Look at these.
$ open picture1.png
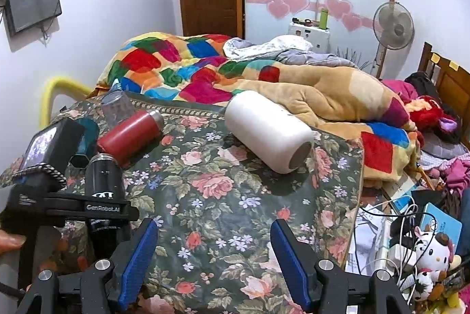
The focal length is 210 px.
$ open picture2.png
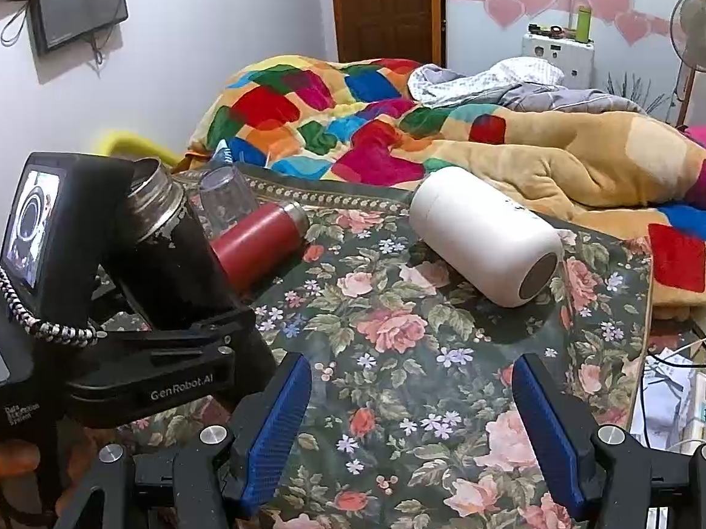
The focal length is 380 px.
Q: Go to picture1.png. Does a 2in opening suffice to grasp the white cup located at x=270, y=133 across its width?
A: No
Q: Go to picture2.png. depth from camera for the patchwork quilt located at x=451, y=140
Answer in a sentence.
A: Relative to the camera, the patchwork quilt located at x=451, y=140 sits at a depth of 30.9in.
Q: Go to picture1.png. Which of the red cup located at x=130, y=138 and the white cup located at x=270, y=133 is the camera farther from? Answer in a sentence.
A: In terms of distance to the camera, between the red cup located at x=130, y=138 and the white cup located at x=270, y=133 the larger belongs to the red cup.
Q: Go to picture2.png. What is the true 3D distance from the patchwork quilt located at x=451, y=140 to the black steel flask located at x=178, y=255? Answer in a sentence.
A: Measured point to point, the patchwork quilt located at x=451, y=140 and the black steel flask located at x=178, y=255 are 28.0in apart.
